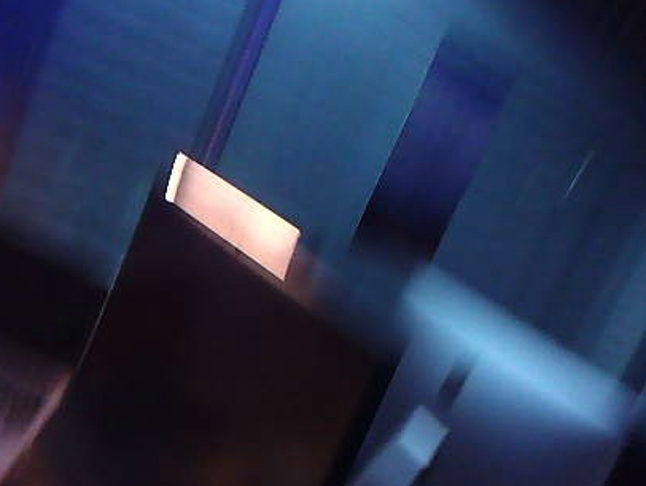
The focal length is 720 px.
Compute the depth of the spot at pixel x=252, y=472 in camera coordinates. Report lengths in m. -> 0.736 metres or so.
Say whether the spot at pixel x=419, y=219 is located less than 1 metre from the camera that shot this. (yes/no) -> no
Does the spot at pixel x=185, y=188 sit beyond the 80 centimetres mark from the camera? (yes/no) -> yes
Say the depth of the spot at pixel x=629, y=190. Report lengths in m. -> The spot at pixel x=629, y=190 sits about 2.512 metres away.
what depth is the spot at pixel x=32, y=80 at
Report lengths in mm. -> I'd say 1540 millimetres.
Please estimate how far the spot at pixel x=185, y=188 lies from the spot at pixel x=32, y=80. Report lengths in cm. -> They're about 68.1 centimetres apart.
